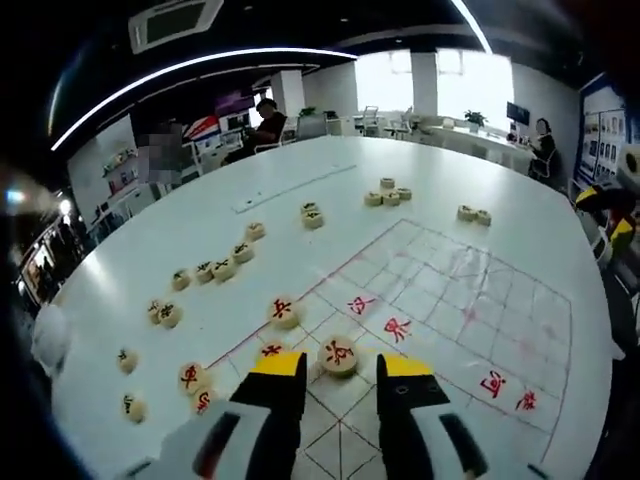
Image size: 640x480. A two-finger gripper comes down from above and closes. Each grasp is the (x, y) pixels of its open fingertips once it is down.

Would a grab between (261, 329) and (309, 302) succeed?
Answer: Yes

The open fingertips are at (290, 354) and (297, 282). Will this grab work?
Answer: No

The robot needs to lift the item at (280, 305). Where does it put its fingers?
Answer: [[258, 326], [310, 303]]

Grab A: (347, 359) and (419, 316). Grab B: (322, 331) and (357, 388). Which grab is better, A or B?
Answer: B

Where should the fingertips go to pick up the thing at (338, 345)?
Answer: [[304, 364], [372, 350]]

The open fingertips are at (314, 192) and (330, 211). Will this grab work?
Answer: No

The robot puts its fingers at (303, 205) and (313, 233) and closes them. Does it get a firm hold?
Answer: Yes

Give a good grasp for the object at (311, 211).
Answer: [[298, 207], [327, 228]]

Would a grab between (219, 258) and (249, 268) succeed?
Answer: Yes

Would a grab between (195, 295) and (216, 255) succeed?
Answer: Yes

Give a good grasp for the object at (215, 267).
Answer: [[194, 284], [257, 247]]

